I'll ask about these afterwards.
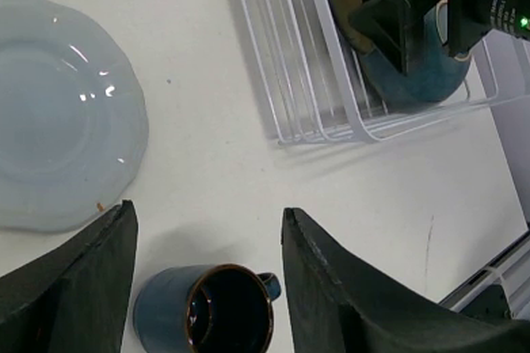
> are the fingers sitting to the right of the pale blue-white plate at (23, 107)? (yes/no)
yes
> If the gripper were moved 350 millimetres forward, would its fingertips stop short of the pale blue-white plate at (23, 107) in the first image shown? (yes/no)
no
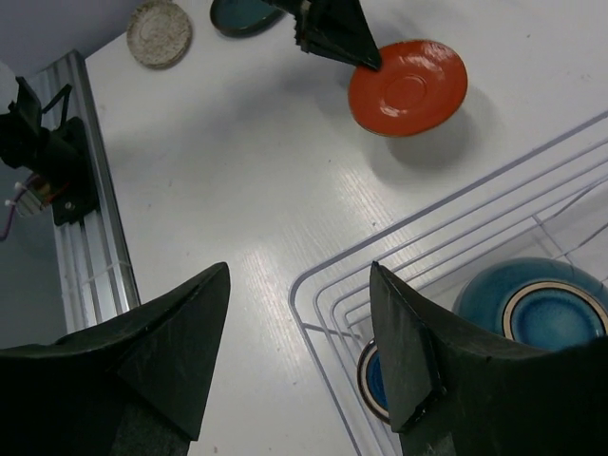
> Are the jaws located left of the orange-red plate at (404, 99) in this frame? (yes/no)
yes
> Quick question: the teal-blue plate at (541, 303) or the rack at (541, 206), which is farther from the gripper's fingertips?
the rack
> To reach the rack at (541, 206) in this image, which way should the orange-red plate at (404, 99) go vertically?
down
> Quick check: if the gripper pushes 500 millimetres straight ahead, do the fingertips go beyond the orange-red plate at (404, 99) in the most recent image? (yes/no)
yes
